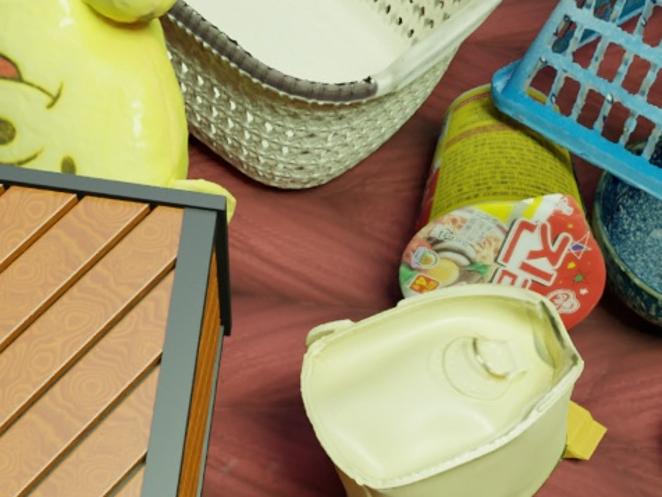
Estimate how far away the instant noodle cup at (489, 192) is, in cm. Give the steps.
Edge pixels: (470, 90), (571, 327)
Real size ≈ 13.2 cm
Size in the image = √((571 - 470)² + (327 - 90)²) = 258 px
Focal length ≈ 1280 px
Depth = focal length · real size / size in the image = 1280 · 13.2 / 258 = 65.5 cm
